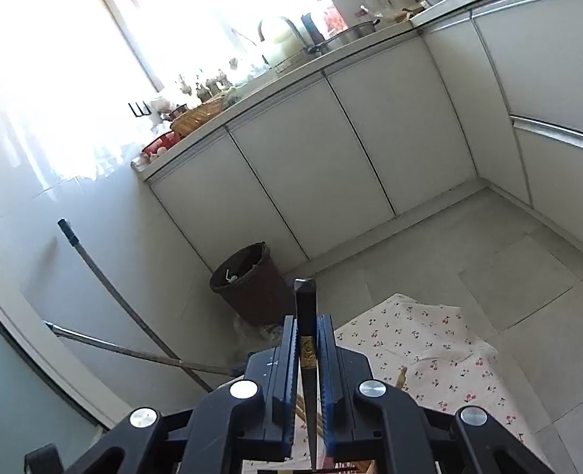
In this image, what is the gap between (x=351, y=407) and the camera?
2.90 inches

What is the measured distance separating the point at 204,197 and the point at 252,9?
1106mm

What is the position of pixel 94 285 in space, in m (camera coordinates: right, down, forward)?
(-0.532, 0.126, 0.752)

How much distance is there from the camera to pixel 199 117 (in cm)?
120.8

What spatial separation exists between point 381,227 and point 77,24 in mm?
1770

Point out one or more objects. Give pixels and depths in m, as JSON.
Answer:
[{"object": "tiled floor", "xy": [551, 278], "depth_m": 0.690}]

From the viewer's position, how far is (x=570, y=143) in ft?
1.65

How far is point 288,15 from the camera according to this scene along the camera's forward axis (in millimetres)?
1319

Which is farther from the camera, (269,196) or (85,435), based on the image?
(269,196)

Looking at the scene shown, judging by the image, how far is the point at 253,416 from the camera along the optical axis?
0.239ft

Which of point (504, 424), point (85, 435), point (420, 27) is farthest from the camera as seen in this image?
point (420, 27)

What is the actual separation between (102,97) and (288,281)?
116.0 cm

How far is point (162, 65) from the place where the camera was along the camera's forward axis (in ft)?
5.23

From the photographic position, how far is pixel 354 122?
111.2cm

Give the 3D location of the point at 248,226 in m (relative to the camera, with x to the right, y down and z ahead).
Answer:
(-0.172, -0.041, 1.294)

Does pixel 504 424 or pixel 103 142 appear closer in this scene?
pixel 504 424

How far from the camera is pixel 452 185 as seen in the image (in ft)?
3.97

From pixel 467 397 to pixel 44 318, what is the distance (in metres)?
0.82
